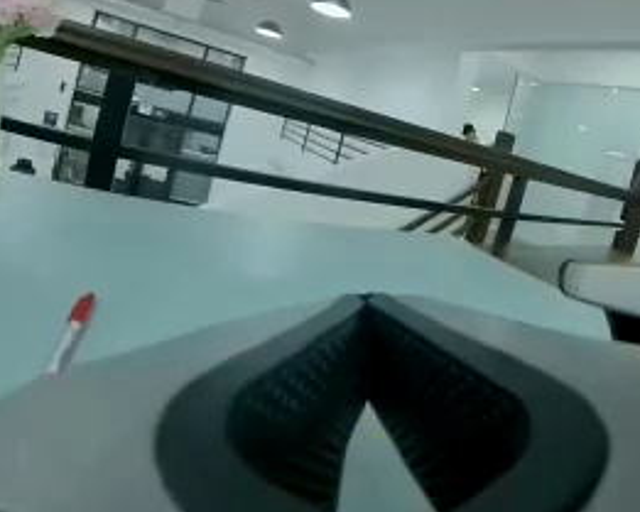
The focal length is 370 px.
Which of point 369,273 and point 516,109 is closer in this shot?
point 369,273

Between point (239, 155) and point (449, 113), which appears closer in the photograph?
point (449, 113)

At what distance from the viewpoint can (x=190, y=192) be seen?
8.12 m

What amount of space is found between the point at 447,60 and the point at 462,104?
606 millimetres

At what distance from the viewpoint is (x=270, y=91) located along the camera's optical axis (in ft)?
2.55

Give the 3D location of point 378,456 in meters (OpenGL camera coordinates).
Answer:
(0.041, -0.155, -0.289)

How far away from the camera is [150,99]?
7243 mm

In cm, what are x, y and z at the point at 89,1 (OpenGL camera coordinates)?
(-446.4, 426.2, -523.3)

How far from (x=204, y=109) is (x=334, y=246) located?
813.1 cm

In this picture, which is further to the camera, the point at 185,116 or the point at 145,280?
the point at 185,116

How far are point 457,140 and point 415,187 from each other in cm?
197.4

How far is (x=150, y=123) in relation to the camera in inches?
294.45

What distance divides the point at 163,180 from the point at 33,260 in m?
8.49

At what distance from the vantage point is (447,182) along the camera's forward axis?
317.8 centimetres

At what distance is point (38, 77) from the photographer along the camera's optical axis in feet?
19.49

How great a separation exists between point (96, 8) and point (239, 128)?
384.7 cm

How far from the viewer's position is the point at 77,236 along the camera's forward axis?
0.45m

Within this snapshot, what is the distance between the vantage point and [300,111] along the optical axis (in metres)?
0.83

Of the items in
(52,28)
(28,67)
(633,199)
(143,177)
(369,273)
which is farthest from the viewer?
(143,177)

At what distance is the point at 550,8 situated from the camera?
248.7 centimetres

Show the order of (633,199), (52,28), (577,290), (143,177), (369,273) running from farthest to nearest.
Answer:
(143,177) → (633,199) → (369,273) → (52,28) → (577,290)

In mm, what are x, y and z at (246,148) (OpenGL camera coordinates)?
(-1681, 2329, -8079)

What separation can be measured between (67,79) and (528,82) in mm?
8616
